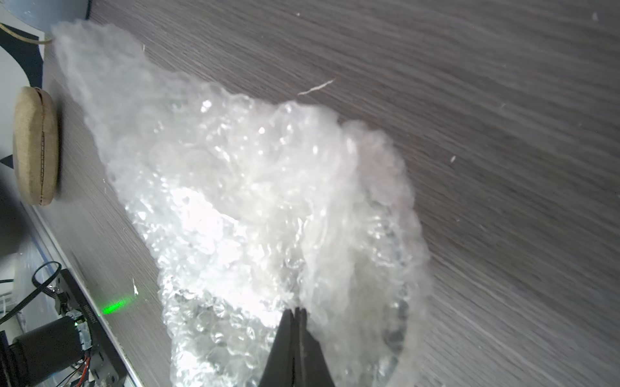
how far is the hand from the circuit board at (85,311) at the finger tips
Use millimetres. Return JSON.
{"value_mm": 401}
